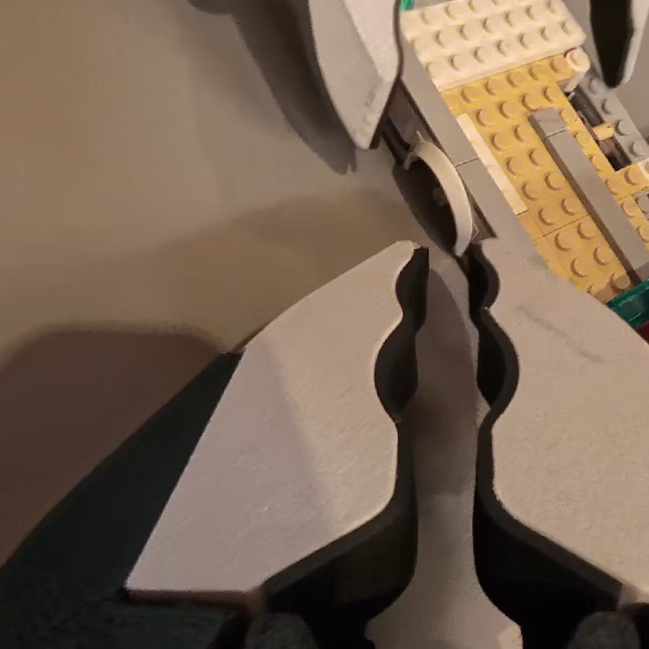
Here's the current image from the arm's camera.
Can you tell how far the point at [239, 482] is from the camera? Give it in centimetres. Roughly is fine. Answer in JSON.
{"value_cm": 8}
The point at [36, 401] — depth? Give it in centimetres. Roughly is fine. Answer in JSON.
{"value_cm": 15}
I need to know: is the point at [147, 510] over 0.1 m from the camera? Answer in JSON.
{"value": false}
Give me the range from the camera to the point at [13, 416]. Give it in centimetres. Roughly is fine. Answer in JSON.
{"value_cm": 15}
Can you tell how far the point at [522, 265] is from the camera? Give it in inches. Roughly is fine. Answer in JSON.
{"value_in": 4}
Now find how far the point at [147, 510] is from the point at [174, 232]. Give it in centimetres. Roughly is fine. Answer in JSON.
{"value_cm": 10}
